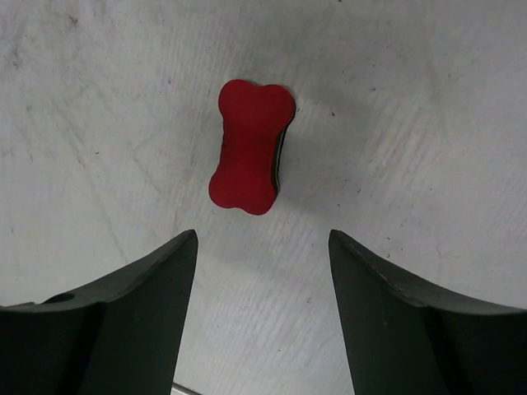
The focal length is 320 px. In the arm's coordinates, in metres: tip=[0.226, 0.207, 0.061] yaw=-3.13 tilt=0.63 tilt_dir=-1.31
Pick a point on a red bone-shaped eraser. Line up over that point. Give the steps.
Red bone-shaped eraser: at (249, 146)
Going straight down, the gripper lands at: (277, 207)
Error right in the image ≈ -0.013 m
Error up in the image ≈ 0.039 m
Image right, in the arm's axes = (cos(yaw), sin(yaw)) = (cos(-3.13), sin(-3.13)) = (-1.000, -0.012)
Image up, in the arm's axes = (-sin(yaw), cos(yaw)) = (0.012, -1.000)
Move = error right × image right + error up × image up = -0.013 × (-1.000, -0.012) + 0.039 × (0.012, -1.000) = (0.013, -0.039) m
Goal = tip + move = (0.226, 0.207) + (0.013, -0.039) = (0.239, 0.168) m
Length of the move = √(0.013² + (-0.039)²) = 0.041 m
Lined up already (within 0.02 m)? 0.041 ≥ 0.02, so no
